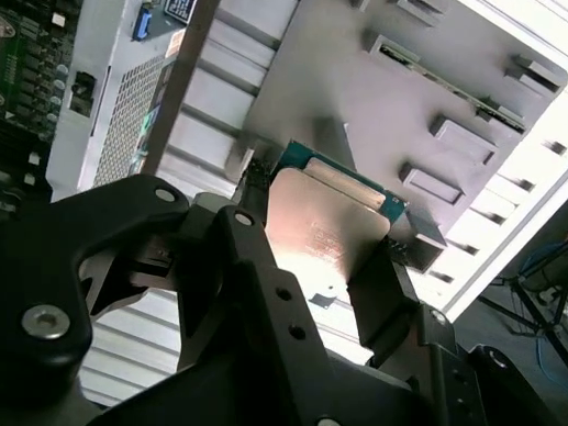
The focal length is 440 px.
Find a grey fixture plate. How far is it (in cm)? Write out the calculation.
Pixel: (325, 75)
Edge pixels: (287, 32), (512, 149)
Span in the image = √((512 − 287)² + (149 − 32)²) = 254 px
Actual span ≈ 21.5 cm
Depth = focal length × actual span ÷ span in the image = 440 × 21.5 ÷ 254 = 37.2 cm
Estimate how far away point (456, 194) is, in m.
0.39
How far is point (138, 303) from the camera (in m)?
0.49
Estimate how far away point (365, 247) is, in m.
0.15
